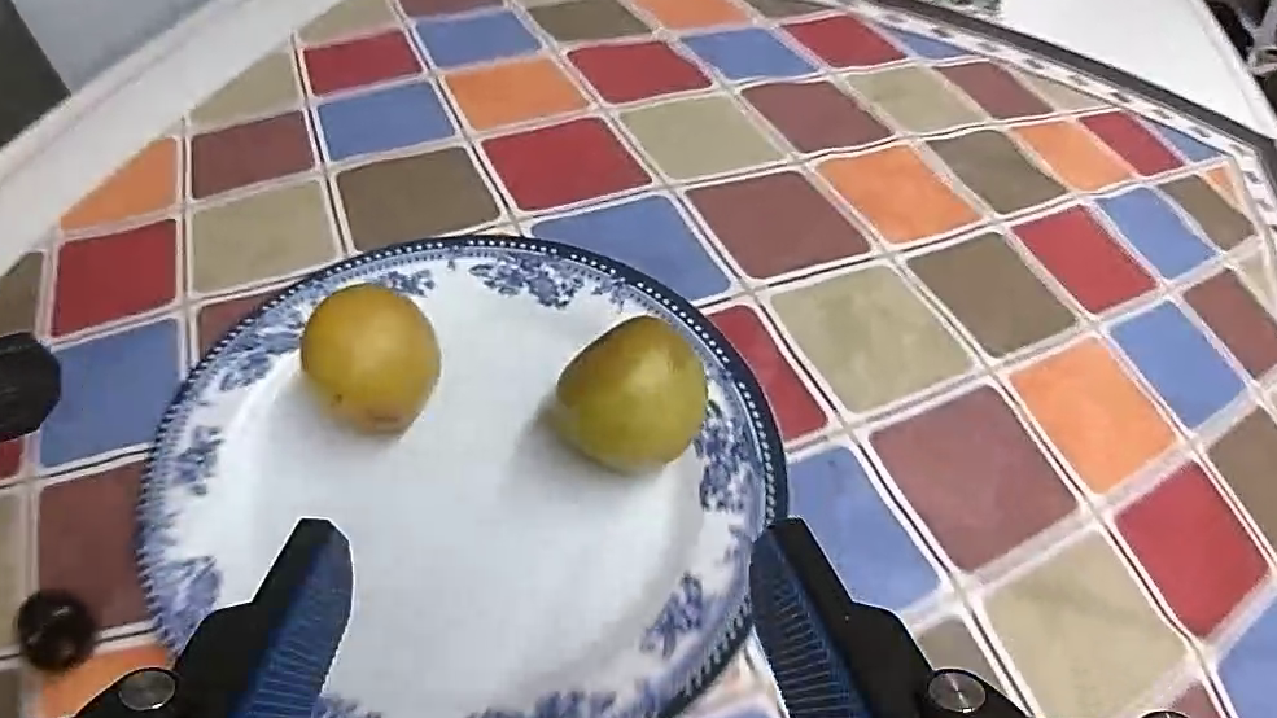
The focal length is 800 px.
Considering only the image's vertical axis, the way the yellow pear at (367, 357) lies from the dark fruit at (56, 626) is up.
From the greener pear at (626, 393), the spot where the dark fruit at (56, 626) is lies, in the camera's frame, 177 mm left, 73 mm down and 40 mm back.
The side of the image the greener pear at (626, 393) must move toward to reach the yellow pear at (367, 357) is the left.
